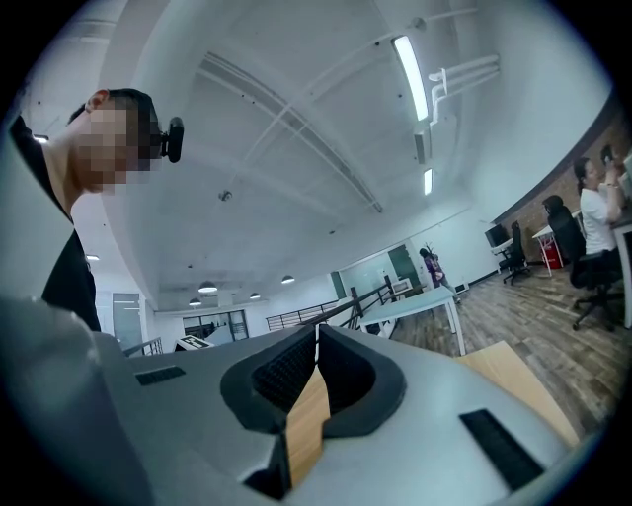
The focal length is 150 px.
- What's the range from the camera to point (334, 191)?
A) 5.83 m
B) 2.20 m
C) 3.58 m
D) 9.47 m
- C
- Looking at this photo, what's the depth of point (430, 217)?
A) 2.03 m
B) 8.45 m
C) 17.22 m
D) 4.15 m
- D
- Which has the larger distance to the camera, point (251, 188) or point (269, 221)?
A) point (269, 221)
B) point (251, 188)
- A
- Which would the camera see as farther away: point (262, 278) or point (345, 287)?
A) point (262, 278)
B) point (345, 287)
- A
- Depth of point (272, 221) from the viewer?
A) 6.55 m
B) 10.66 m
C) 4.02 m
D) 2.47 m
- C
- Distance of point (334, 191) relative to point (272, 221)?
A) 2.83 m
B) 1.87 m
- B
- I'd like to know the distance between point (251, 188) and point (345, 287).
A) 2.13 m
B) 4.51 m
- B
